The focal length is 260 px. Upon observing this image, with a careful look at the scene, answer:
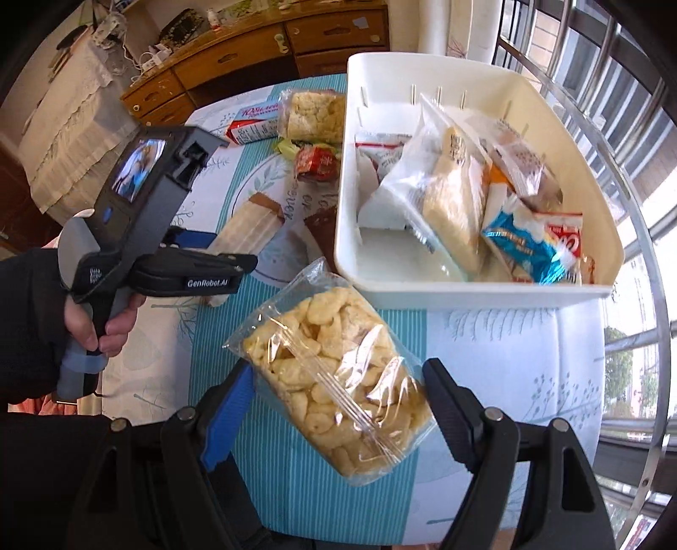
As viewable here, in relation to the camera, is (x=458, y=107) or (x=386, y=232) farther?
(x=458, y=107)

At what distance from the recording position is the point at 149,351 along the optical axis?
24.9 centimetres

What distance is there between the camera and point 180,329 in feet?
0.819

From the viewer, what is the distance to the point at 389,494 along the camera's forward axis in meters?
0.174

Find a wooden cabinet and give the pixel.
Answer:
[254, 50]

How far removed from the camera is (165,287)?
12.4 centimetres

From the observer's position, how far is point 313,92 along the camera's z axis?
23.0 centimetres

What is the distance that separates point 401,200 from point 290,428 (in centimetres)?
20.4

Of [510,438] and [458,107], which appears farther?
[458,107]

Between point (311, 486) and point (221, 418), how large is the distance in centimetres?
17.2

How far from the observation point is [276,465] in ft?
0.642

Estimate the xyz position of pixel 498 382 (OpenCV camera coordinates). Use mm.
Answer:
(141, 80, 189)

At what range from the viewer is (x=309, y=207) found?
26.6 centimetres

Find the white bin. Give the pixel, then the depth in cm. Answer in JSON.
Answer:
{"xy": [465, 292], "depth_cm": 13.7}

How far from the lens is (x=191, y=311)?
254 mm

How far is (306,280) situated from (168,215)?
84mm

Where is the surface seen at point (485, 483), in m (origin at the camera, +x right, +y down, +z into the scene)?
(0.037, 0.049, 0.044)

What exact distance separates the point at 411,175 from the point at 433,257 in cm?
8.9

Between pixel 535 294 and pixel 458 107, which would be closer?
pixel 535 294
